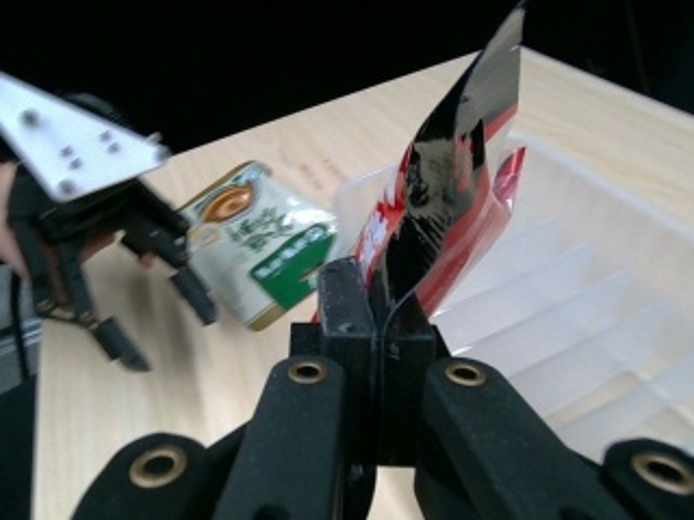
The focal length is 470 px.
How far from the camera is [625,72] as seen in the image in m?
1.341

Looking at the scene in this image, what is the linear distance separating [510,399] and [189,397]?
27.3 cm

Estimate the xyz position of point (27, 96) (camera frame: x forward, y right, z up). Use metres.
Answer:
(0.212, -0.152, 0.078)

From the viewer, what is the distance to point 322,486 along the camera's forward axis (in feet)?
0.160

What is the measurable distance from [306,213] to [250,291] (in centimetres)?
8.6

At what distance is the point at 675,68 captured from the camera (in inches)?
49.81

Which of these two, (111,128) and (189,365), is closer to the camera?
(111,128)

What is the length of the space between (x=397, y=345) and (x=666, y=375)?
25.4cm

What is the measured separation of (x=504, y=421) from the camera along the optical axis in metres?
0.061

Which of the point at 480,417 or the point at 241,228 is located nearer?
the point at 480,417

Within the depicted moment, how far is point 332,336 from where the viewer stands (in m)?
0.078

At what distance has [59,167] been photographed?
0.706ft

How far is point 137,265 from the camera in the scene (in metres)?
0.394

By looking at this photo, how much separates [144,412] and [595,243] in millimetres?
290

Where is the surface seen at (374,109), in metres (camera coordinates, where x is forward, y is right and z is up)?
(0.545, 0.030, 0.173)

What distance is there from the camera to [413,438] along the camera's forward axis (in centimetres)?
7.9

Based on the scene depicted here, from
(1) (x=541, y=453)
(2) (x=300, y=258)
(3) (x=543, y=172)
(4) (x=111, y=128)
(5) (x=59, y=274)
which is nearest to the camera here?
(1) (x=541, y=453)

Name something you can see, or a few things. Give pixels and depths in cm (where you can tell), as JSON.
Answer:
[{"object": "green packet", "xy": [259, 243], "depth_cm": 38.4}, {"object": "red packet", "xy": [443, 183]}, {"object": "tray", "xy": [614, 315], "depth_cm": 26.8}]
